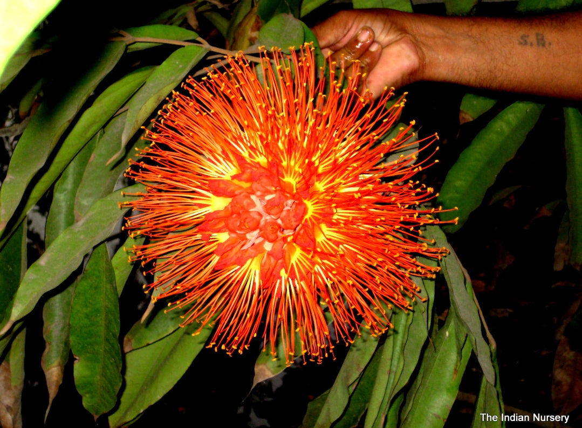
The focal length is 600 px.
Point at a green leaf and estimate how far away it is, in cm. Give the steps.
Position in the image: (61, 299)
Edges: (48, 413), (94, 138)
Size in pixels = √((94 - 48)² + (413 - 138)²) = 279 px
Real size ≈ 21.0 cm
Depth = focal length · real size / size in pixels = 600 · 21.0 / 279 = 45.2 cm
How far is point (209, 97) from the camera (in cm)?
39.8
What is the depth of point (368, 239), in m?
0.39
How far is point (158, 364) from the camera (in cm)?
49.2
